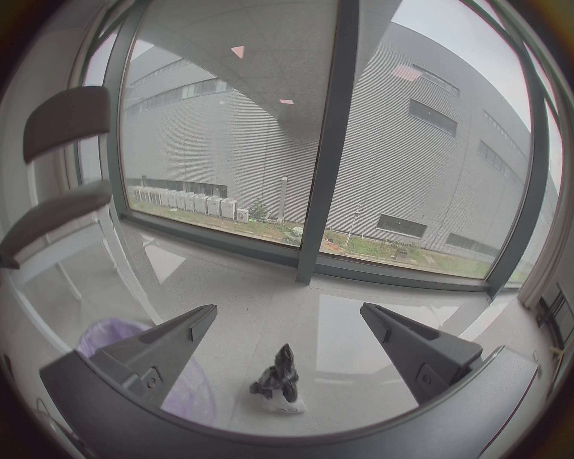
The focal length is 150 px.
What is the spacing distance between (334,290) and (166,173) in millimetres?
1078

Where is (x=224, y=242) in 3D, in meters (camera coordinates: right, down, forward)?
(-0.311, 0.064, 0.754)

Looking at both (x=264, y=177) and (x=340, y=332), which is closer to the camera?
(x=340, y=332)

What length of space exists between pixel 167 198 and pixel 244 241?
595mm

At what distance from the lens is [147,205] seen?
2.990 feet

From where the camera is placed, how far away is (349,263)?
69.0 centimetres

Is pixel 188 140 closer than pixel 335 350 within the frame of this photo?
No

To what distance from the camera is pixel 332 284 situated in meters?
0.651

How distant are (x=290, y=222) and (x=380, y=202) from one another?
393 millimetres

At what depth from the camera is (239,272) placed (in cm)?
64.7

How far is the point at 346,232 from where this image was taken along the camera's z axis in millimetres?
659

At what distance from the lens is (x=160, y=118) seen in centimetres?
58.3

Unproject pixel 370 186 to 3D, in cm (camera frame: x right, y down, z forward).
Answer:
(32.6, -16.5, 54.2)

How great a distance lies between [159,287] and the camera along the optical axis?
497 mm

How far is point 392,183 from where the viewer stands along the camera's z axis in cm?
50.9

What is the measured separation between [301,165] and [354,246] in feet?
1.417

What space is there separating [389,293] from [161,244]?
119.4cm

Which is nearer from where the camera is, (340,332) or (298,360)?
(298,360)

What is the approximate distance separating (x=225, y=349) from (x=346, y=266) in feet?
1.917

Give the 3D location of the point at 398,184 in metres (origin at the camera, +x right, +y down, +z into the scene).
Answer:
(0.435, -0.175, 0.503)

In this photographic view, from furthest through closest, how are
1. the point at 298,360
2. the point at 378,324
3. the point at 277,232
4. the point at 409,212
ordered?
the point at 277,232
the point at 409,212
the point at 298,360
the point at 378,324

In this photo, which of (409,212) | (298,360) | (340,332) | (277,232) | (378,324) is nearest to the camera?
(378,324)

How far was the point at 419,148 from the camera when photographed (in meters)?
0.415
